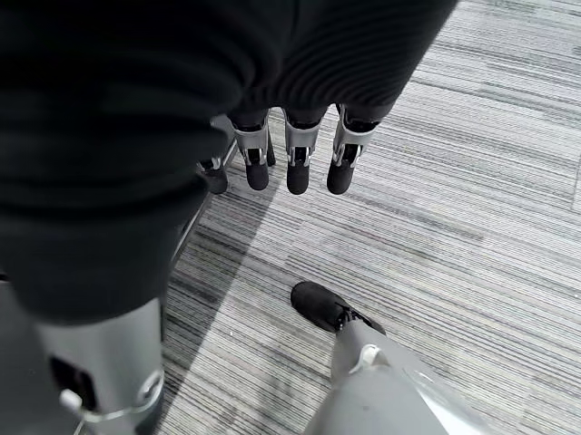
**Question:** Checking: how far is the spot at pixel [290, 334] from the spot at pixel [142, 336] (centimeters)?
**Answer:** Roughly 49.2 cm.

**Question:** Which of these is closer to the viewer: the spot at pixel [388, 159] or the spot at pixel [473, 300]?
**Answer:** The spot at pixel [473, 300].

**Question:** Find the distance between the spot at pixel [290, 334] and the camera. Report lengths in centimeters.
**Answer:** Roughly 52.9 cm.

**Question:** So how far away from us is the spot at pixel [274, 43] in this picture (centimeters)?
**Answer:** Roughly 6.1 cm.

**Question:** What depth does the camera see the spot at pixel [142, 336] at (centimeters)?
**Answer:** Roughly 7.0 cm.

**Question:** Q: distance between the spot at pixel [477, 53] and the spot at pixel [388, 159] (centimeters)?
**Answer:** Roughly 33.8 cm.

